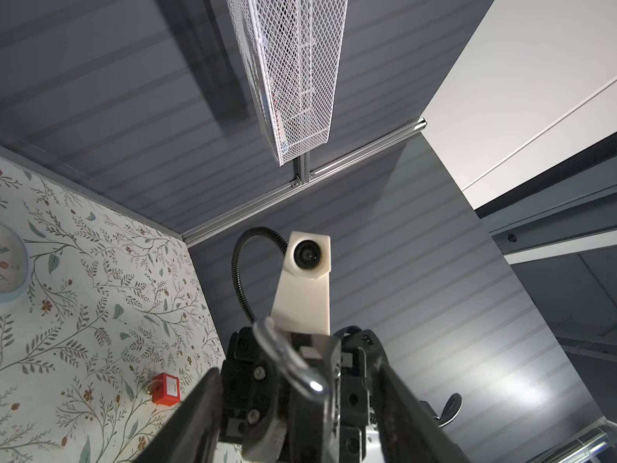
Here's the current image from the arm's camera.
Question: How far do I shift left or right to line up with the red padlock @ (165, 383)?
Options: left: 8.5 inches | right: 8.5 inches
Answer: left: 8.5 inches

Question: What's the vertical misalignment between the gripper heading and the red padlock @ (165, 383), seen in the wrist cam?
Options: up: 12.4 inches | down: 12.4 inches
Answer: down: 12.4 inches

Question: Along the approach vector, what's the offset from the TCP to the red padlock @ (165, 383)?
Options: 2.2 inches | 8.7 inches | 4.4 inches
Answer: 8.7 inches

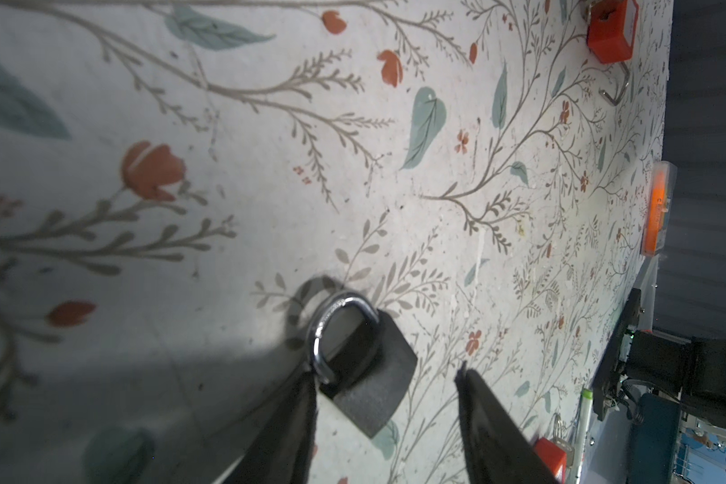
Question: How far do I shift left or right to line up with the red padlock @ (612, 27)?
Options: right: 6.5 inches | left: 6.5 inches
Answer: right: 6.5 inches

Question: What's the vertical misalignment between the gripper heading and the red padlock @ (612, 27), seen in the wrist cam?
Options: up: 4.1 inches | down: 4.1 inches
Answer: up: 4.1 inches

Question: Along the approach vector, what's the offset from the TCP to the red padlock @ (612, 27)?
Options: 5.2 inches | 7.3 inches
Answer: 7.3 inches

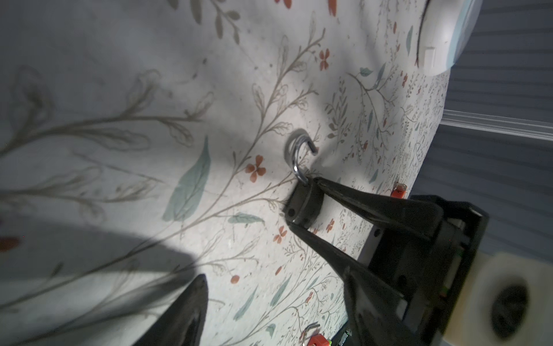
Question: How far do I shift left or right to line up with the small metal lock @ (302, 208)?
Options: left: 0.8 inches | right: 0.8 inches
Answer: right: 0.8 inches

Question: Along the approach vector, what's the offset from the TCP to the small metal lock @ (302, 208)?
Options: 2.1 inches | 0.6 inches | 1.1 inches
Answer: 2.1 inches

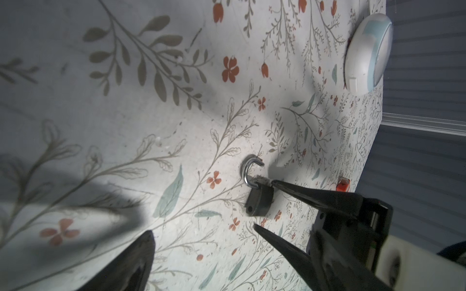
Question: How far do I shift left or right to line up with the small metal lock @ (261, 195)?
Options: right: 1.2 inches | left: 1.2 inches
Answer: right: 1.2 inches

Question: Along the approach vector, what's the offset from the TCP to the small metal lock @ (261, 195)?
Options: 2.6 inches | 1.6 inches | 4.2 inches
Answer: 2.6 inches

